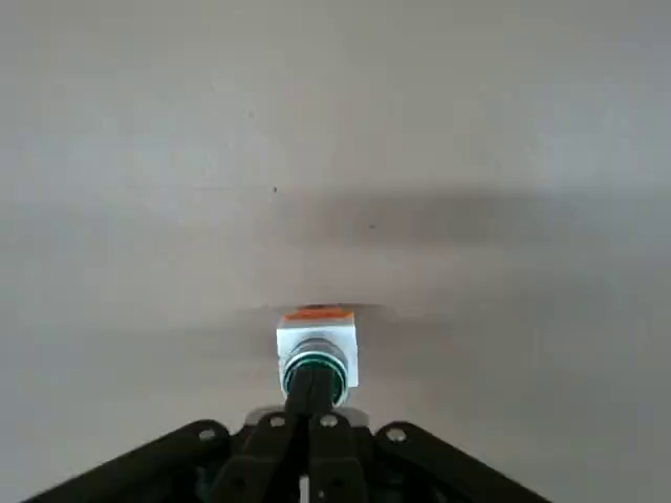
Operator: Report the depth value at the spot at pixel (101, 174). (in cm) Return JSON.
Robot: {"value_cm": 21.8}
Operator: How far away from the viewer does the spot at pixel (538, 167) sit in cm? Return JSON.
Robot: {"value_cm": 22.0}
Operator: Find the distance between the green button switch and the camera. (in cm) Return JSON.
Robot: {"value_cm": 18.8}
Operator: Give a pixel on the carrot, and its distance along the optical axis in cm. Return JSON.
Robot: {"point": null, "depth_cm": null}
